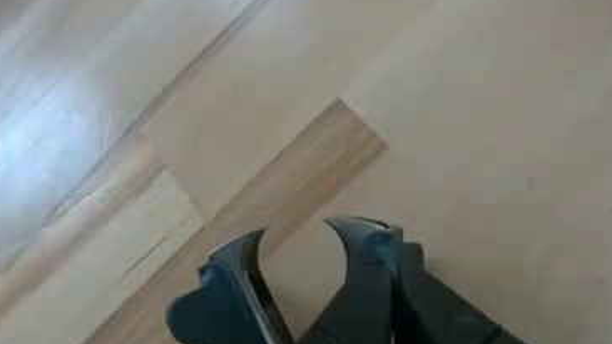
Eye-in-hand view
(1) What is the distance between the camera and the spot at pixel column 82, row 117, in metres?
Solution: That's 0.19 m.
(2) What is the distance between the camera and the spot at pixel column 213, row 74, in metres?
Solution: That's 0.18 m.
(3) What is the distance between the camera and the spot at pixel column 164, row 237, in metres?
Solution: That's 0.16 m.
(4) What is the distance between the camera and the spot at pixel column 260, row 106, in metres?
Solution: That's 0.17 m.
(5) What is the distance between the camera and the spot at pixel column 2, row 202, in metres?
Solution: That's 0.19 m.
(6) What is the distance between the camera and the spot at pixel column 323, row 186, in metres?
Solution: That's 0.15 m.
